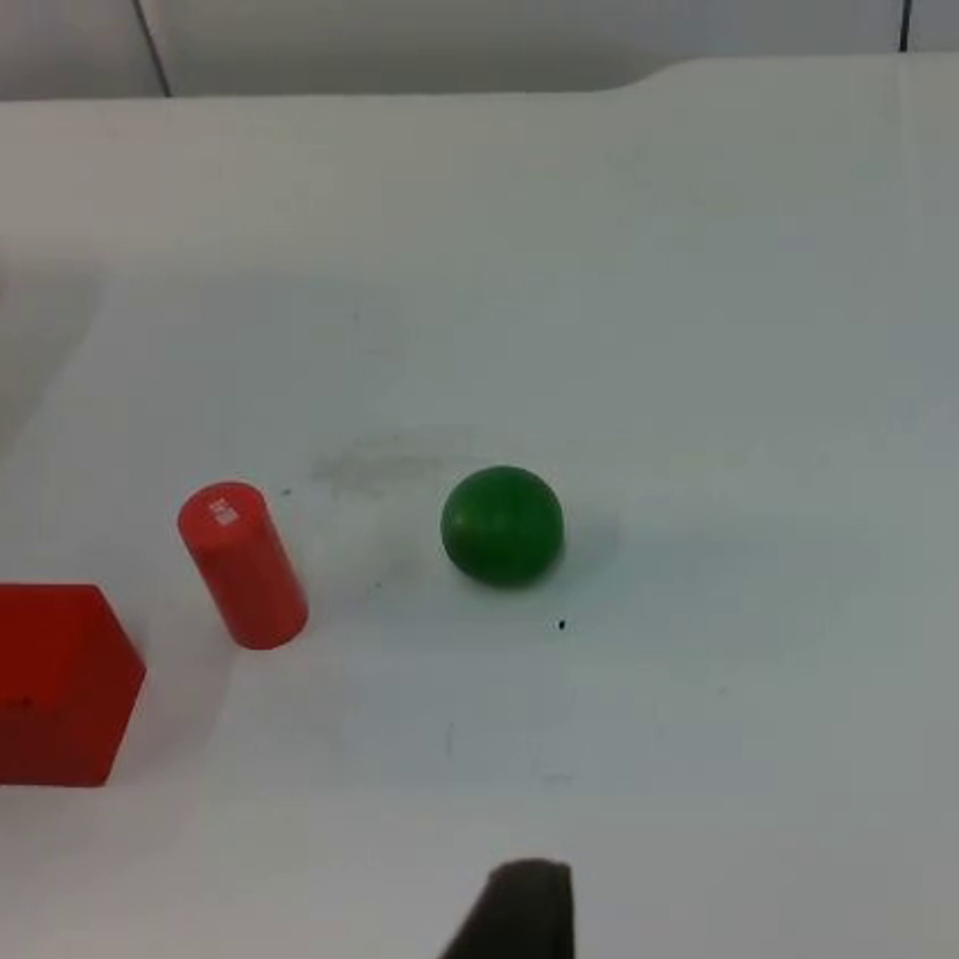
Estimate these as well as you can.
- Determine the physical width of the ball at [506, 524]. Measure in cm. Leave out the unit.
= 4.3
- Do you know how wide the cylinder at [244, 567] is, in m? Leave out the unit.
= 0.028
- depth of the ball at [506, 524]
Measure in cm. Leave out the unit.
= 48.2
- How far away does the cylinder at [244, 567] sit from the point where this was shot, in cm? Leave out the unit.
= 45.9
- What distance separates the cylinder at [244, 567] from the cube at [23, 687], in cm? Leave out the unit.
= 7.6
